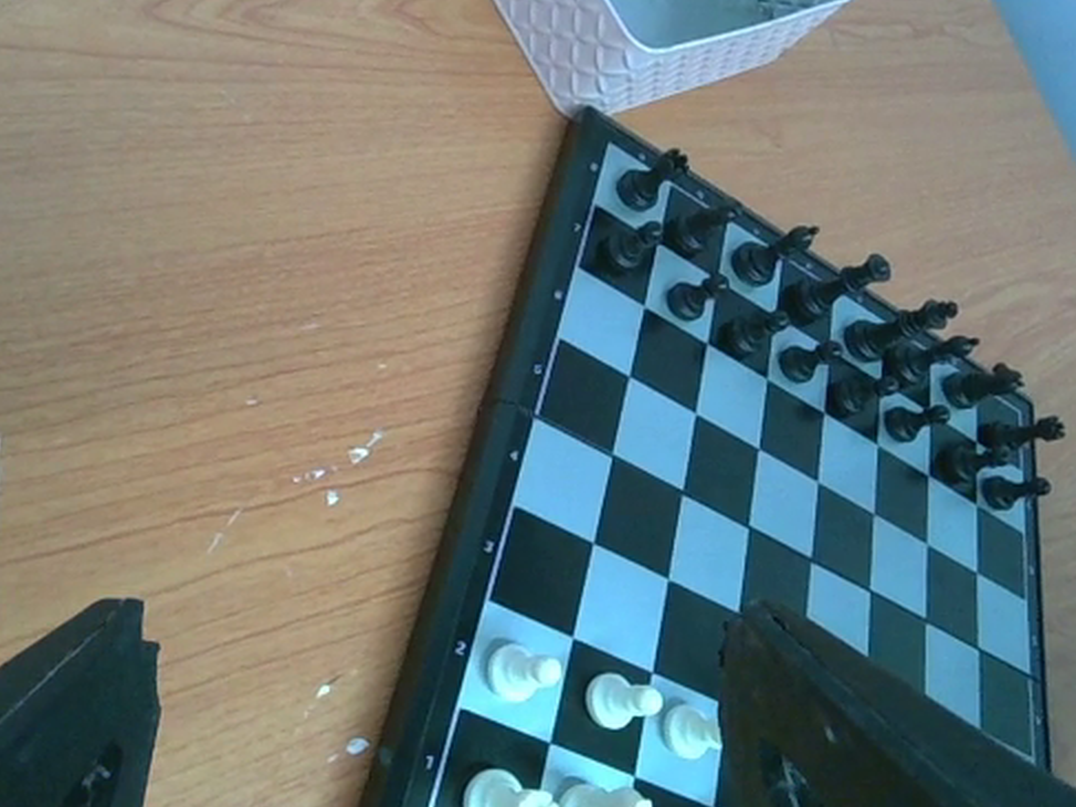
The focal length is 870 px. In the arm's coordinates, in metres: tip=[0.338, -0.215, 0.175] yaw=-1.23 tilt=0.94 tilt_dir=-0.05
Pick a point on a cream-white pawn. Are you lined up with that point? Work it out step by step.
Cream-white pawn: at (515, 671)
Spot straight below the gripper: (160, 691)
Gap right in the image ≈ 0.096 m
Gap up in the image ≈ 0.006 m
Image right, in the arm's axes = (cos(yaw), sin(yaw)) = (cos(-1.23), sin(-1.23)) = (0.334, -0.942)
Image up, in the arm's axes = (-sin(yaw), cos(yaw)) = (0.942, 0.334)
Move = gap right × image right + gap up × image up = 0.096 × (0.334, -0.942) + 0.006 × (0.942, 0.334) = (0.038, -0.088) m
New position = tip + move = (0.338, -0.215) + (0.038, -0.088) = (0.376, -0.303) m
Distance to move = √(0.038² + (-0.088)²) = 0.096 m
Lined up (within 0.02 m)? 0.096 ≥ 0.02, so no
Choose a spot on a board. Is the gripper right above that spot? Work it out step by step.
Board: at (652, 483)
Spot straight below the gripper: (160, 691)
Gap right in the image ≈ 0.157 m
Gap up in the image ≈ 0.069 m
Image right, in the arm's axes = (cos(yaw), sin(yaw)) = (cos(-1.23), sin(-1.23)) = (0.334, -0.942)
Image up, in the arm's axes = (-sin(yaw), cos(yaw)) = (0.942, 0.334)
Move = gap right × image right + gap up × image up = 0.157 × (0.334, -0.942) + 0.069 × (0.942, 0.334) = (0.117, -0.125) m
New position = tip + move = (0.338, -0.215) + (0.117, -0.125) = (0.455, -0.340) m
Distance to move = √(0.117² + (-0.125)²) = 0.171 m
Lined up (within 0.02 m)? 0.171 ≥ 0.02, so no
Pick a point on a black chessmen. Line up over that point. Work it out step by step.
Black chessmen: at (869, 339)
Spot straight below the gripper: (160, 691)
Gap right in the image ≈ 0.278 m
Gap up in the image ≈ 0.143 m
Image right, in the arm's axes = (cos(yaw), sin(yaw)) = (cos(-1.23), sin(-1.23)) = (0.334, -0.942)
Image up, in the arm's axes = (-sin(yaw), cos(yaw)) = (0.942, 0.334)
Move = gap right × image right + gap up × image up = 0.278 × (0.334, -0.942) + 0.143 × (0.942, 0.334) = (0.228, -0.214) m
New position = tip + move = (0.338, -0.215) + (0.228, -0.214) = (0.566, -0.429) m
Distance to move = √(0.228² + (-0.214)²) = 0.313 m
Lined up before the move (within 0.02 m)? 0.313 ≥ 0.02, so no
